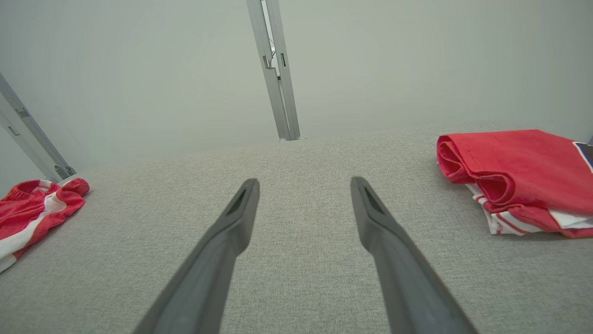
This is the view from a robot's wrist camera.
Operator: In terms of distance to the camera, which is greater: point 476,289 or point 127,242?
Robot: point 127,242
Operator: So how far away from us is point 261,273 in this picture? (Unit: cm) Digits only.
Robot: 21.9
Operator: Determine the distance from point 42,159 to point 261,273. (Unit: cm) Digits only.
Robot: 117.1
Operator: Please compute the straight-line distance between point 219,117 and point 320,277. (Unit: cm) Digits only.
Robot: 68.5
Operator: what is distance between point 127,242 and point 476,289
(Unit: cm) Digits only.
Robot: 37.3
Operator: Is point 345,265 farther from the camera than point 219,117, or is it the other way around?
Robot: point 219,117
